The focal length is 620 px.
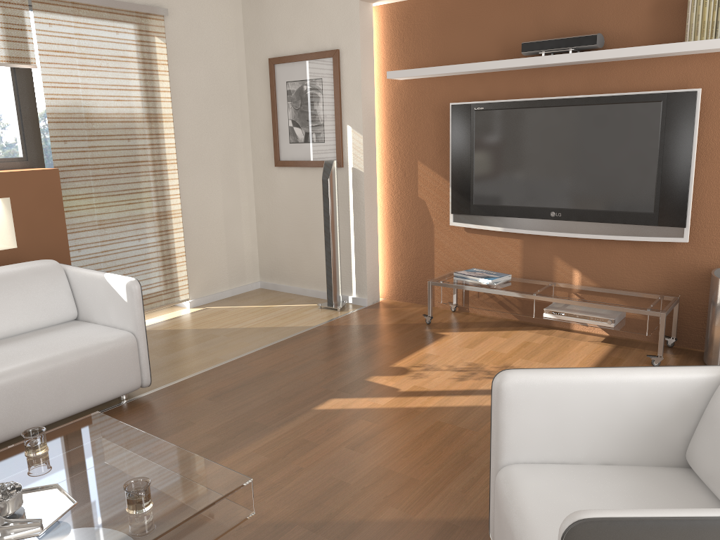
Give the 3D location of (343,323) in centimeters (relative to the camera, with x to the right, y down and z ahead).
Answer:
(-12, 40, 459)

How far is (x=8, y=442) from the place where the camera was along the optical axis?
115 inches

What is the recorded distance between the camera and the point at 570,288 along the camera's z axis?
4.05m

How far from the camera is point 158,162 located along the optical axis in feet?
15.5

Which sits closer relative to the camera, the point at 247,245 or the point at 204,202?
the point at 204,202

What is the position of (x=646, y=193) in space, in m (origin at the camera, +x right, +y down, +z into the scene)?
(1.73, -0.47, 3.77)

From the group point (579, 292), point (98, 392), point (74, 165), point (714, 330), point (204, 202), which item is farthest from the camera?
point (204, 202)

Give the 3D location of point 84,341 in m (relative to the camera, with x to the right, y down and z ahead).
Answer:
(-1.39, 0.36, 3.15)

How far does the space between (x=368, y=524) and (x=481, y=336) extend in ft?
7.16

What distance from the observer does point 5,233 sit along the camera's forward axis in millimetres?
3958

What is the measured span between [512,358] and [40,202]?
313 cm

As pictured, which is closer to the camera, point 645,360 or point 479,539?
point 479,539

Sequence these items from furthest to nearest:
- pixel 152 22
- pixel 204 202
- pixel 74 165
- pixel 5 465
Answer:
pixel 204 202 > pixel 152 22 > pixel 74 165 > pixel 5 465

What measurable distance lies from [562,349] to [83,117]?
3514mm

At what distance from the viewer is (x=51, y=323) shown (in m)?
3.47

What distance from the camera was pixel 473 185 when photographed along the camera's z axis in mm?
4446

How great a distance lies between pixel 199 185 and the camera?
200 inches

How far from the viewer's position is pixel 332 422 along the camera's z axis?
9.94 ft

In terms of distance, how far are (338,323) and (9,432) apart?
2.32m

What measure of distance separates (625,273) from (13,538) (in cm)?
360

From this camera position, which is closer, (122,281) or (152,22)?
(122,281)

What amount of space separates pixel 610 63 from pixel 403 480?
285cm

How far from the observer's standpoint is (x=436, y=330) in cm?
438
